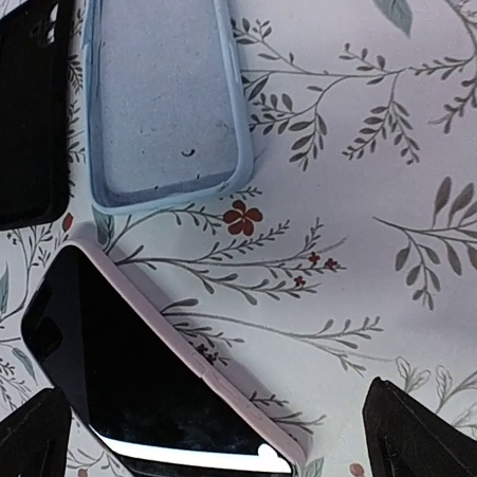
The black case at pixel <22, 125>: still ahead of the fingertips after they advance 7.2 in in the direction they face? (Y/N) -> N.
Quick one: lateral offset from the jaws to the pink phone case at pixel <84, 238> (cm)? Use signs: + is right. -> -6.3
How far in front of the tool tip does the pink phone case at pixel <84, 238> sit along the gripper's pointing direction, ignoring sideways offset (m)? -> 0.089
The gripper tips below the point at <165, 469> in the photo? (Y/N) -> N.
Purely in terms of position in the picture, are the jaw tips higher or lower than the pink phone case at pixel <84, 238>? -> Lower.
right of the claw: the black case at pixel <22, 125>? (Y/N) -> N.
